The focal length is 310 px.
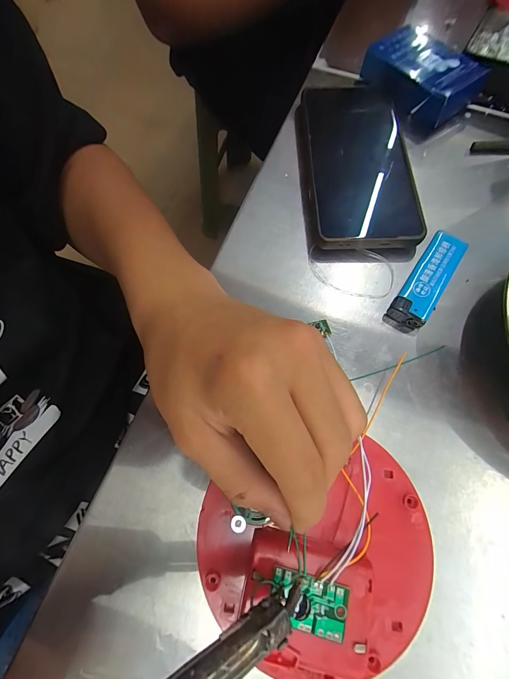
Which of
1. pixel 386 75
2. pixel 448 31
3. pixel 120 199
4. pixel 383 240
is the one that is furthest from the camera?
pixel 448 31

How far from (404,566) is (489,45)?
1.357 feet

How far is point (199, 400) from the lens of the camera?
0.126 metres

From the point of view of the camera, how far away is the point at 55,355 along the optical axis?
263 mm

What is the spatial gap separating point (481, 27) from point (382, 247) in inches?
9.64

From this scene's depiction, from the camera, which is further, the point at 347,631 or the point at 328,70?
the point at 328,70

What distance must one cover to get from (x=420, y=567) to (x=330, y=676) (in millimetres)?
65

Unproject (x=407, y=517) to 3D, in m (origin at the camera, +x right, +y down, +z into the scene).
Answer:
(0.083, 0.096, 0.167)

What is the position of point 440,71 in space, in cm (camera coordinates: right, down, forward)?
(15.5, -22.3, 25.6)

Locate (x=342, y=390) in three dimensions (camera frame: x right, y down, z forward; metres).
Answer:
(0.041, 0.024, 0.142)

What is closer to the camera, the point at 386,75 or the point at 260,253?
the point at 260,253

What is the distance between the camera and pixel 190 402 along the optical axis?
0.130 meters

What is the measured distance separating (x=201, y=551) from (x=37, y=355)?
0.203 meters

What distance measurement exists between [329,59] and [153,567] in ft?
1.531

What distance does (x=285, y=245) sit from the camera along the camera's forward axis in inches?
9.13

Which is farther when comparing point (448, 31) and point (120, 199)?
point (448, 31)

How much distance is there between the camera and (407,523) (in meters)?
0.166

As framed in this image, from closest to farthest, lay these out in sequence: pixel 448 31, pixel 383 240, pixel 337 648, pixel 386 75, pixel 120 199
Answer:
pixel 337 648
pixel 383 240
pixel 120 199
pixel 386 75
pixel 448 31

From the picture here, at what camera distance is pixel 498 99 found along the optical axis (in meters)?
0.272

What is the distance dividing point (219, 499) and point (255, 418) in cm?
8.8

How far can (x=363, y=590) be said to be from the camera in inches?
5.67

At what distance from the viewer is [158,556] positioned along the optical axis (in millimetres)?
241

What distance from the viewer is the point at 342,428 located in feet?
0.430
